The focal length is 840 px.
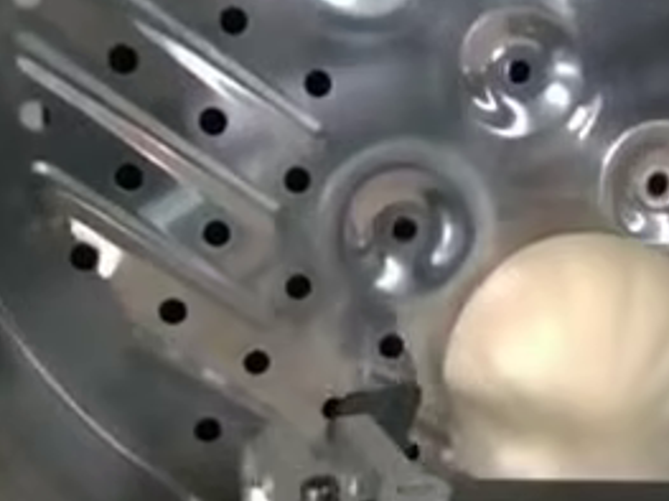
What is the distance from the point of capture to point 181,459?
0.758 feet

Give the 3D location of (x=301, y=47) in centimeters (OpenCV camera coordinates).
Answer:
(-0.7, -5.0, 20.7)

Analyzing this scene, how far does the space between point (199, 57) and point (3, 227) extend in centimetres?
5.8

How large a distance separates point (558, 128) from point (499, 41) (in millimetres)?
28

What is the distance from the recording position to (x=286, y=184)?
216 millimetres

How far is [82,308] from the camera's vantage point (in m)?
0.217

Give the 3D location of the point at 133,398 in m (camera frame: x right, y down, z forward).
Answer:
(-0.047, 0.036, 0.222)

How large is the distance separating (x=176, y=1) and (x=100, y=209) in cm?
5.3

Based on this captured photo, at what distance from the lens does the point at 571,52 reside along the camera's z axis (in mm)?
208

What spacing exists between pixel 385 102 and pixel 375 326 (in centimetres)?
5.9

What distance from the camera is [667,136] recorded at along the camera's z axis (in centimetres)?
21.4

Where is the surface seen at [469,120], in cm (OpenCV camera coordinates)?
(3.5, -3.3, 21.3)

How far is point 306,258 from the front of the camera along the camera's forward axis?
22.0cm

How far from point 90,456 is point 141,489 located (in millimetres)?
15

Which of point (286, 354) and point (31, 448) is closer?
point (31, 448)

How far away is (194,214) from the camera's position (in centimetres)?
21.6

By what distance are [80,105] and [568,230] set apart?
12.4cm

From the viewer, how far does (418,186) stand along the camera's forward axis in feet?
0.711

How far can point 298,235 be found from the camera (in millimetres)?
219
